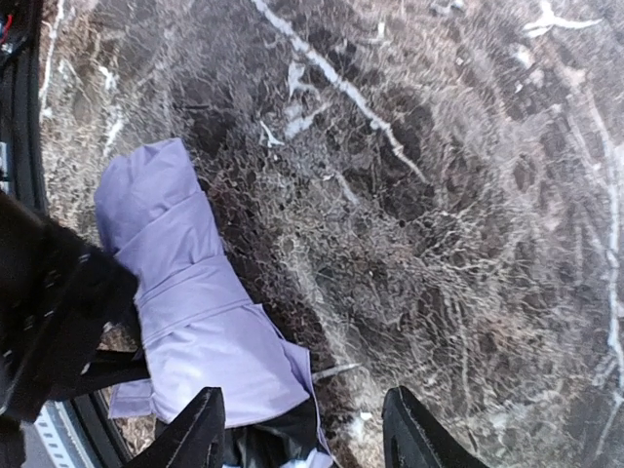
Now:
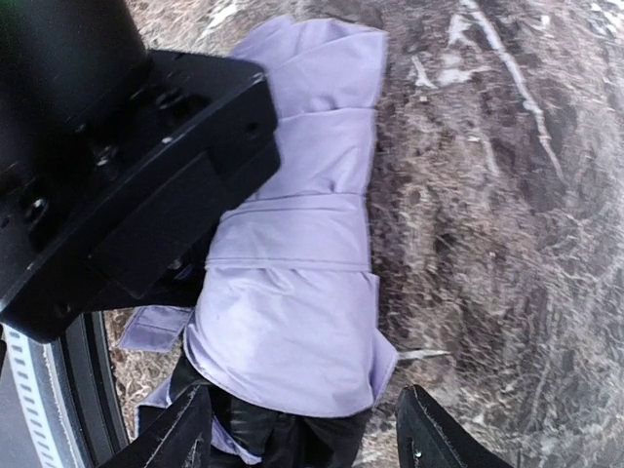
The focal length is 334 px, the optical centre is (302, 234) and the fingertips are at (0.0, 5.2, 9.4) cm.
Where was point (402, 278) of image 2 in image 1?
[298, 314]
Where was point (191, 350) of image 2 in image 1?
[156, 406]
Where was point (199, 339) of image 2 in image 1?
[157, 397]
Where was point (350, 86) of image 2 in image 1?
[170, 189]
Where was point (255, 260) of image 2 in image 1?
[163, 330]
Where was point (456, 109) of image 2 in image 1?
[307, 156]
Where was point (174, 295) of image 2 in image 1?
[131, 373]
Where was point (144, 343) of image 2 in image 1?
[128, 410]
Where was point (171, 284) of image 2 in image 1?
[127, 365]
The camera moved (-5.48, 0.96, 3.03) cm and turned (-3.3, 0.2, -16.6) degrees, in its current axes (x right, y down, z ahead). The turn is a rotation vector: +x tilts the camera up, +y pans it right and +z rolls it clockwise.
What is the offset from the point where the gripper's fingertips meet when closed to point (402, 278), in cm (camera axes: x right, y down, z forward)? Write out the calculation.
In image 1: (298, 314)
Lens distortion: small
Without the rotation = (298, 314) rotated by (3.3, -0.2, 16.6) degrees = (277, 290)
Shift in x = 277 - 402 = -125 px
Pixels from centre = 277 - 302 = -25 px
Depth = (focal length · move right - pixels from centre · move ahead) / shift = (334 · (-5.48) - (-25) · 3.03) / (-125) = (-1830.32 - (-75.75)) / (-125) = -1754.57 / (-125) = 14.0 cm
Right of the camera = (x - centre x) · depth / focal length = (402 - 302) · 14.0 / 334 = 4.2 cm
Down from the camera = (y - centre y) · depth / focal length = (278 - 234) · 14.0 / 334 = 1.8 cm
Offset = (right, down, depth) - fingertips = (4.2, 1.8, 14.0) - (0.0, 5.2, 9.4) = (4.2, -3.4, 4.6) cm
If I closed now, would that point be between the fingertips? no
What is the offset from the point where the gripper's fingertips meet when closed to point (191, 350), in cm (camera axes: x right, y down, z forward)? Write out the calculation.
In image 1: (156, 406)
Lens distortion: too large to triangulate
Depth by eye ≈ 10.3 cm
Right of the camera ≈ -3.7 cm
Down from the camera ≈ 3.9 cm
Offset = (right, down, depth) - fingertips = (-3.7, 3.9, 10.3) - (0.0, 5.2, 9.4) = (-3.7, -1.3, 0.9) cm
If I closed now, would that point be between the fingertips? maybe
